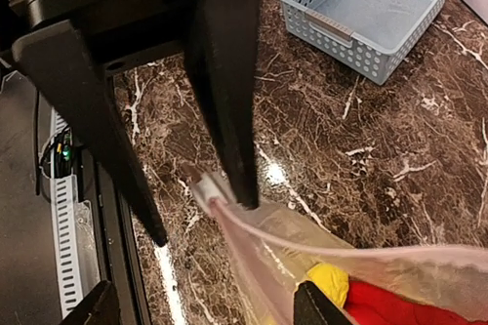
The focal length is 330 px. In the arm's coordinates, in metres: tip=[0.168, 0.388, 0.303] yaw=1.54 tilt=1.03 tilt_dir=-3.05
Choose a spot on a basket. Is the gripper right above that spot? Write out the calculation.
Basket: pixel (342, 42)
Spot straight below the gripper: (261, 314)
Error right in the picture ≈ 0.151 m
Error up in the picture ≈ 0.338 m
Picture right, in the arm's axes = (cos(yaw), sin(yaw)) = (cos(1.54), sin(1.54)) = (0.031, 1.000)
Picture up, in the arm's axes = (-sin(yaw), cos(yaw)) = (-1.000, 0.031)
Move = error right × picture right + error up × picture up = 0.151 × (0.031, 1.000) + 0.338 × (-1.000, 0.031) = (-0.333, 0.161) m
Goal = tip + move = (0.168, 0.388) + (-0.333, 0.161) = (-0.165, 0.549) m
Length of the move = √((-0.333)² + 0.161²) = 0.370 m
Lined up (within 0.02 m)? 0.370 ≥ 0.02, so no
